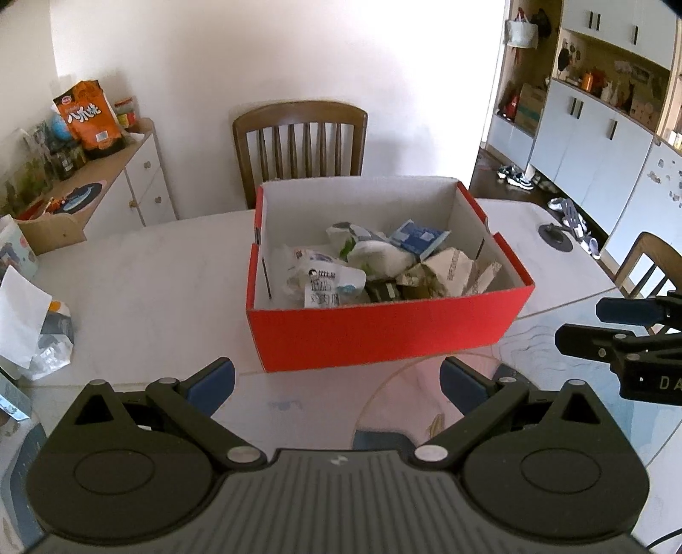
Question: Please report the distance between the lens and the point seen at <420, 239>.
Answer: Approx. 36.6 cm

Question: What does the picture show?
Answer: An open red box holding crumpled packaging sits on a light table in front of a robot gripper, with wooden chairs and white cabinets around the room.

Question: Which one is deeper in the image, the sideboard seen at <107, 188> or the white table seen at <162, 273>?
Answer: The sideboard

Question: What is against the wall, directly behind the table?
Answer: A wooden chair

